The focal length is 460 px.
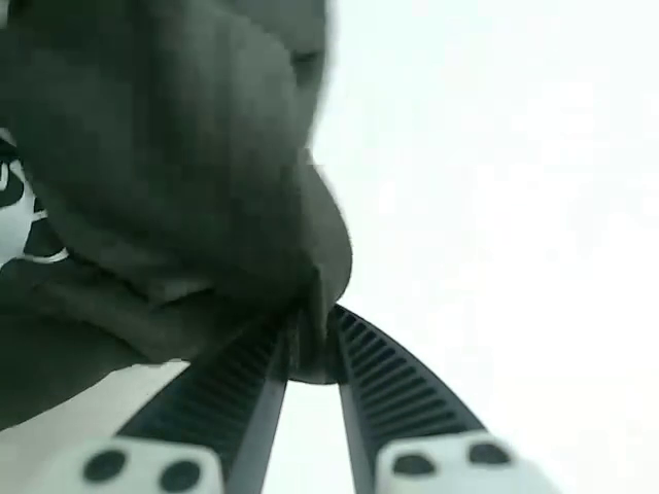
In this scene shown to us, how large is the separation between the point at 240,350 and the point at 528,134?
13.7 centimetres

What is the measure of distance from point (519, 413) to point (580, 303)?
0.187 ft

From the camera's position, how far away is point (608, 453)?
0.710ft

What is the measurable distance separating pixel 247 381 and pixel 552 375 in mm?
160

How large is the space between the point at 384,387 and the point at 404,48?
126 millimetres

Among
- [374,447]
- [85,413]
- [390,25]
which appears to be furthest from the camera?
[85,413]

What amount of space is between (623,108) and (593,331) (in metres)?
0.093

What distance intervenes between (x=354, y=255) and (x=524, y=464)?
124 mm

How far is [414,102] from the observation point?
17.5 centimetres

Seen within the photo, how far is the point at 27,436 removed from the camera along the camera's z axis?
0.210 m

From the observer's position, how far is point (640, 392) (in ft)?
0.686

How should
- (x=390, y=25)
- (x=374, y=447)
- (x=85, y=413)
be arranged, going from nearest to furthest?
(x=374, y=447), (x=390, y=25), (x=85, y=413)

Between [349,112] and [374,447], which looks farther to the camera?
[349,112]

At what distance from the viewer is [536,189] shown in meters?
0.185

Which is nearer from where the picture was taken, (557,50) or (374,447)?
(374,447)

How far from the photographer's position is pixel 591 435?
214 millimetres

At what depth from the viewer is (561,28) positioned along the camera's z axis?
168mm

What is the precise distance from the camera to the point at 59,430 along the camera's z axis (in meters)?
0.210

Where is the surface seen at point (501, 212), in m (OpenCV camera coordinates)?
(0.066, -0.014, 0.187)

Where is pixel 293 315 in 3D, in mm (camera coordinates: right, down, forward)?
(-12, 18, 126)

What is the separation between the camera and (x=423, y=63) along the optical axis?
17.1cm

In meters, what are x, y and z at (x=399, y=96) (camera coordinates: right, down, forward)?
(0.023, -0.057, 0.175)
